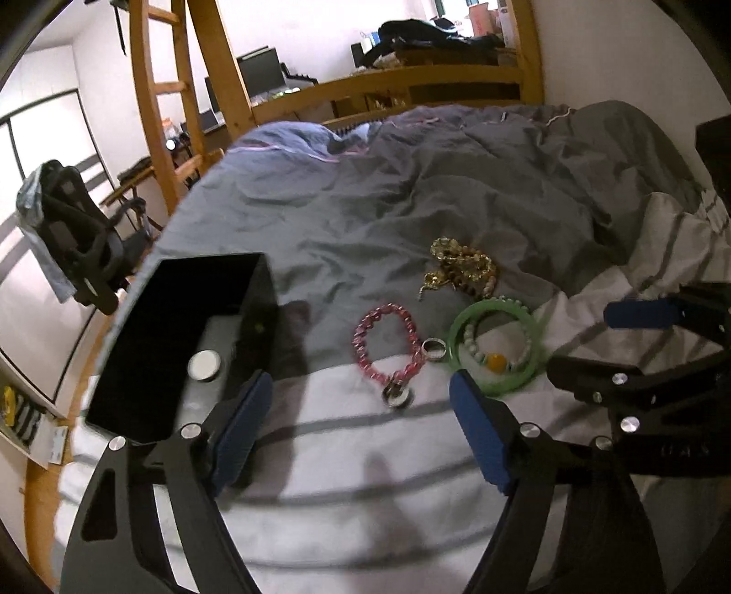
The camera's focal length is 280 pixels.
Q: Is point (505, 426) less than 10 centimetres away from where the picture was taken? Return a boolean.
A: true
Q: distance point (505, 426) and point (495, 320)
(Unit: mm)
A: around 155 millimetres
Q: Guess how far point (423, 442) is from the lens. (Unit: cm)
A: around 15.6 centimetres
